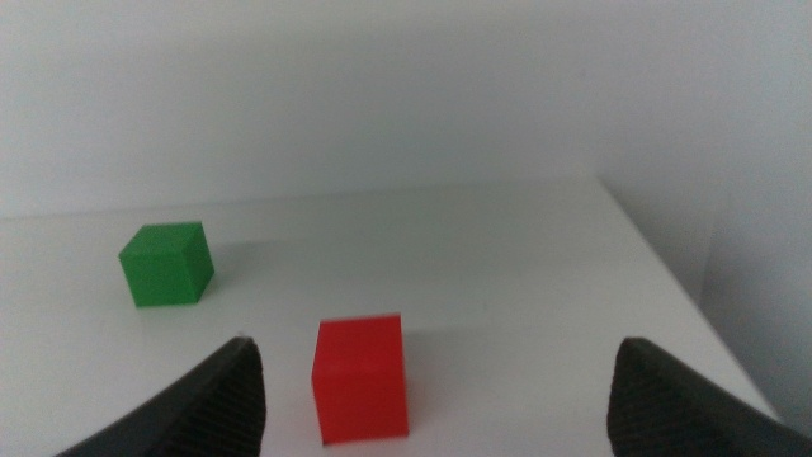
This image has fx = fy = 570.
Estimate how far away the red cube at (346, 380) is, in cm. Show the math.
Actual size ≈ 4.8 cm
Edges: (313, 384), (404, 374)
Apparent size = √((404 - 313)² + (384 - 374)²) = 92 px
Distance = focal length × actual size / apparent size = 570 × 4.8 / 92 = 29.7 cm
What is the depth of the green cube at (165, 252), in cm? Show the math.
Actual size ≈ 7.0 cm
Edges: (163, 223), (169, 305)
Apparent size = √((169 - 163)² + (305 - 223)²) = 82 px
Distance = focal length × actual size / apparent size = 570 × 7.0 / 82 = 48.7 cm
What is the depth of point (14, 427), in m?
0.347
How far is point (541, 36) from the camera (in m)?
0.570
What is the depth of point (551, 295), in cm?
45.0
